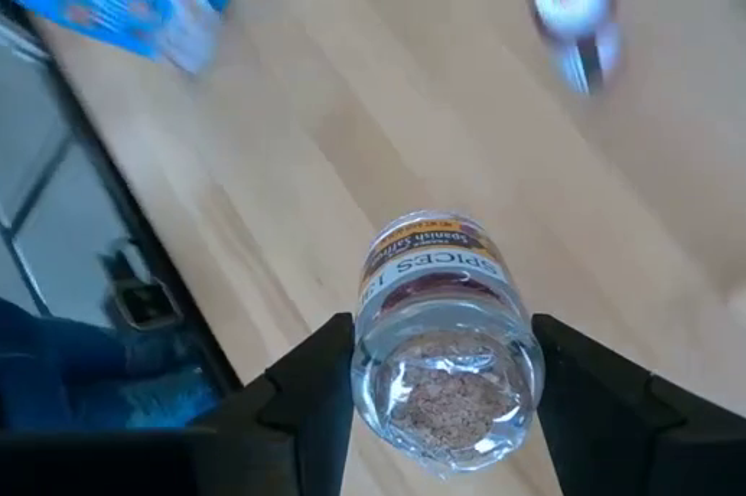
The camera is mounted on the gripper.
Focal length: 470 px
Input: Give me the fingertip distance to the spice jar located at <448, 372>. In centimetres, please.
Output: 2.4 centimetres.
